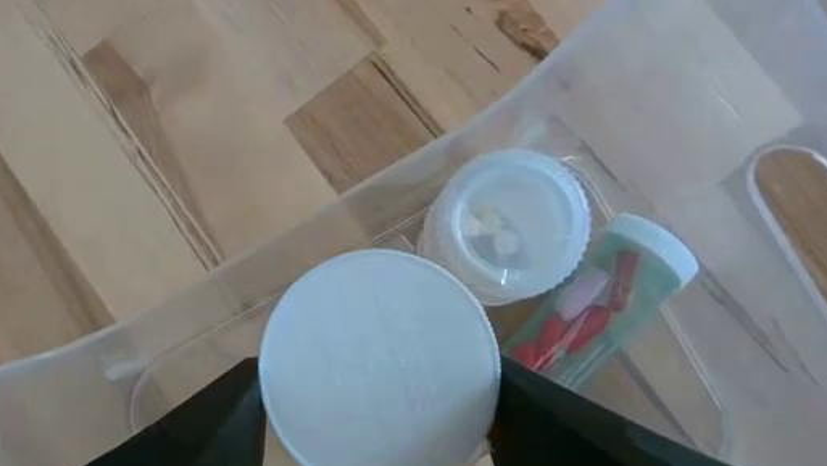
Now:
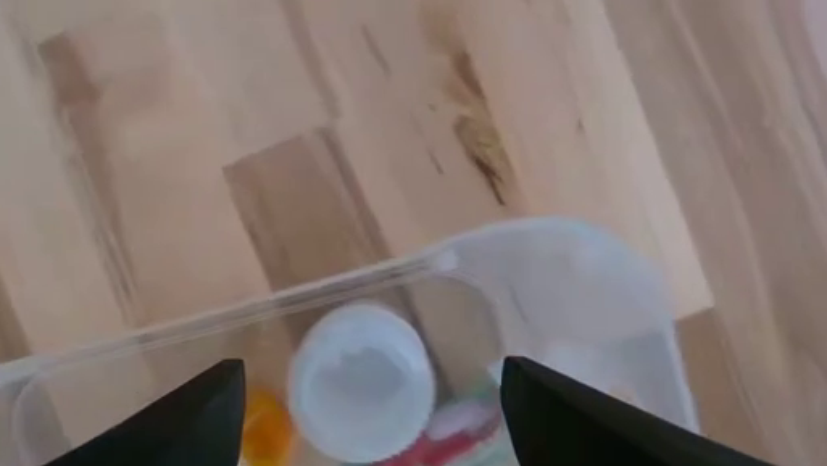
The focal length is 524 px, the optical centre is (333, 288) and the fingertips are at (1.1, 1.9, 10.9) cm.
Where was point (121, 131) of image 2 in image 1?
[177, 114]
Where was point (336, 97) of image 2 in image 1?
[376, 28]
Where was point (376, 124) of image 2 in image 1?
[420, 40]
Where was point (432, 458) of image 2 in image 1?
[571, 342]
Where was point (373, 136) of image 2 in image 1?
[419, 51]
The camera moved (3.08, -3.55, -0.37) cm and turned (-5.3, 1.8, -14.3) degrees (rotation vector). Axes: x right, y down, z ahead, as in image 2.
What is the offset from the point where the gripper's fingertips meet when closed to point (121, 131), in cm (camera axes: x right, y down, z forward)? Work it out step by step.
In image 1: (177, 114)
Lens distortion: small
Corrected for the turn = (177, 114) rotated by (5.3, -1.8, 14.3) degrees = (209, 19)
Disparity in y = 19 - 131 = -112 px
Pixels from centre = 19 - 288 = -269 px
Depth = (focal length * move down - pixels from centre * move ahead) / disparity = (524 * (-3.55) - (-269) * (-0.37)) / (-112) = (-1860.2 - 99.53) / (-112) = -1959.73 / (-112) = 17.5 cm
Right of the camera = (x - centre x) * depth / focal length = (121 - 333) * 17.5 / 524 = -7.1 cm
Down from the camera = (y - centre y) * depth / focal length = (131 - 288) * 17.5 / 524 = -5.2 cm
From the fingertips = (right, down, depth) - fingertips = (-7.1, -5.2, 17.5) - (1.1, 1.9, 10.9) = (-8.2, -7.1, 6.6) cm
Between the fingers? no
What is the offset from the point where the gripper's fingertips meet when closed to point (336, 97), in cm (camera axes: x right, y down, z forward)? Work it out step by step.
In image 1: (376, 28)
Lens distortion: small
Corrected for the turn = (376, 28) rotated by (5.3, -1.8, 14.3) degrees = (433, -16)
Disparity in y = -16 - 97 = -113 px
Pixels from centre = -16 - 288 = -304 px
Depth = (focal length * move down - pixels from centre * move ahead) / disparity = (524 * (-3.55) - (-304) * (-0.37)) / (-113) = (-1860.2 - 112.48) / (-113) = -1972.68 / (-113) = 17.5 cm
Right of the camera = (x - centre x) * depth / focal length = (336 - 333) * 17.5 / 524 = 0.1 cm
Down from the camera = (y - centre y) * depth / focal length = (97 - 288) * 17.5 / 524 = -6.4 cm
From the fingertips = (right, down, depth) - fingertips = (0.1, -6.4, 17.5) - (1.1, 1.9, 10.9) = (-1.0, -8.3, 6.6) cm
Between the fingers? no
